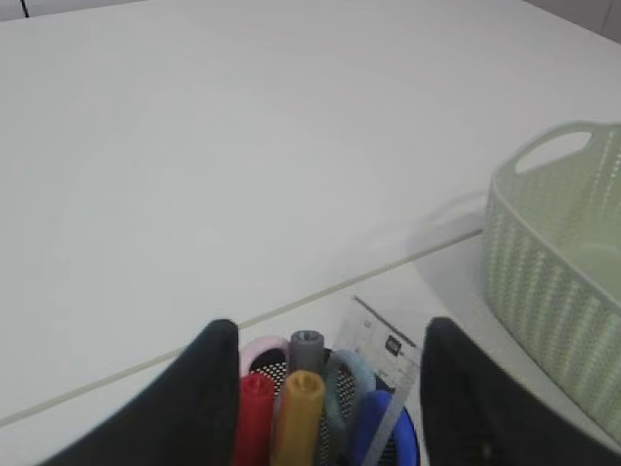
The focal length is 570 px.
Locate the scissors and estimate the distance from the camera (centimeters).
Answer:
(385, 446), 18.3 centimeters

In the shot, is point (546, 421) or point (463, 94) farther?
point (463, 94)

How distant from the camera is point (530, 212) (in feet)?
1.217

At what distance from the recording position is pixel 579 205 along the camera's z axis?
39.7 centimetres

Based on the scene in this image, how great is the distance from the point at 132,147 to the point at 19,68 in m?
0.213

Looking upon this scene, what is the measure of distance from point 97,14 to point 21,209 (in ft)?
1.292

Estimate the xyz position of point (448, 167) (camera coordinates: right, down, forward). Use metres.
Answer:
(0.120, -0.057, 0.492)

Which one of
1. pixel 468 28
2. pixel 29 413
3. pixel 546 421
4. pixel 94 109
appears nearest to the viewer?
pixel 546 421

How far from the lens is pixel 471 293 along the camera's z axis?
1.259 feet

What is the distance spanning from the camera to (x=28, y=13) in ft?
2.475

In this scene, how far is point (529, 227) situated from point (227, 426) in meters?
0.223

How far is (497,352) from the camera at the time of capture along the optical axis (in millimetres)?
349

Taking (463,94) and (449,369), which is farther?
(463,94)

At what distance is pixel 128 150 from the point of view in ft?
1.645

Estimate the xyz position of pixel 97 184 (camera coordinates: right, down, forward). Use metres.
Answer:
(-0.172, -0.039, 0.464)

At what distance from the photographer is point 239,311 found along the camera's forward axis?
36.9cm

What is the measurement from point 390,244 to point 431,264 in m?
0.034

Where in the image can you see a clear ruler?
(374, 355)

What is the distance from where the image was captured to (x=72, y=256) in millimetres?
404
